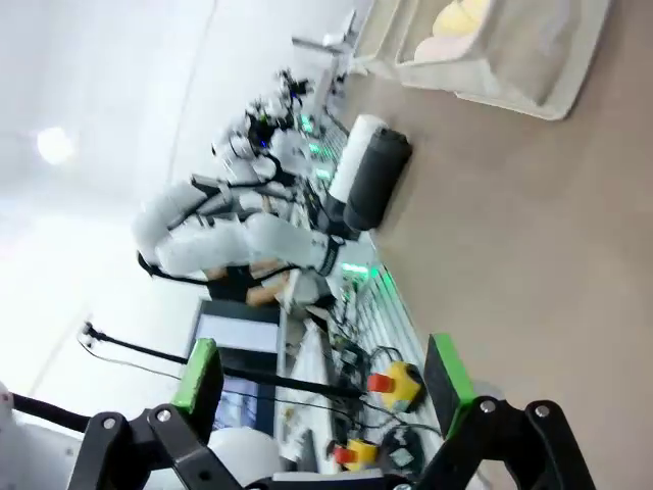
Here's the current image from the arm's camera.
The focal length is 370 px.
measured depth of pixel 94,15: 3.10 metres
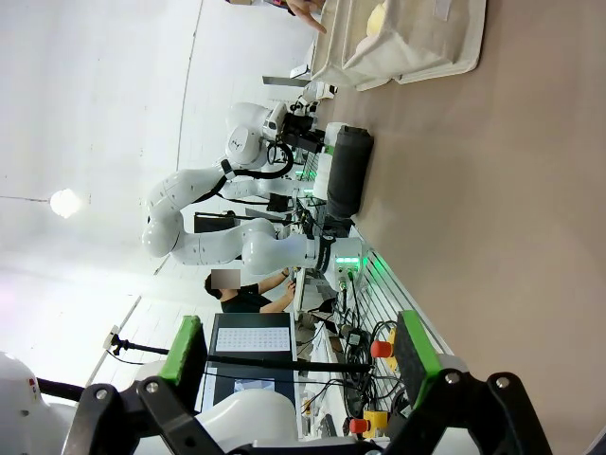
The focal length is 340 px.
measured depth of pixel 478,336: 0.31 metres
